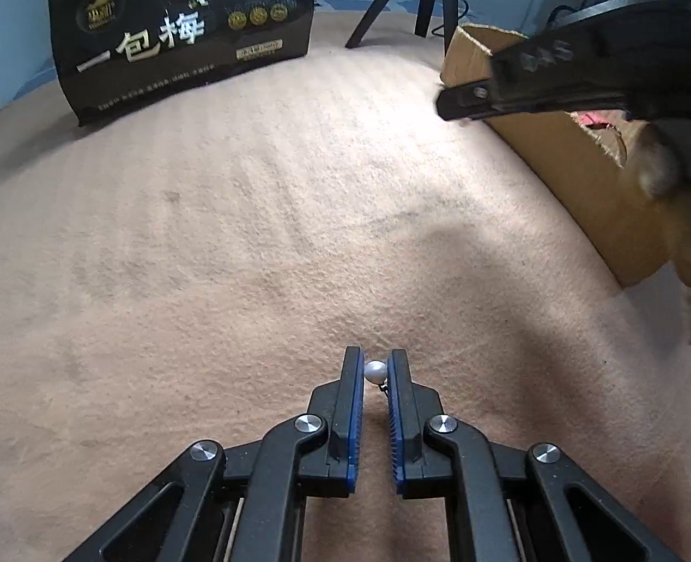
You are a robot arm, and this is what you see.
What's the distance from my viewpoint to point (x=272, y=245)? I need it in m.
0.166 m

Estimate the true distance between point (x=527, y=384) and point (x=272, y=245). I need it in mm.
144 mm

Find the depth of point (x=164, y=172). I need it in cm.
18.8 cm

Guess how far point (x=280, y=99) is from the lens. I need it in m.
0.236 m

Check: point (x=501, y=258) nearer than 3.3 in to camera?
No

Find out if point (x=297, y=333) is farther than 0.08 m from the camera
Yes

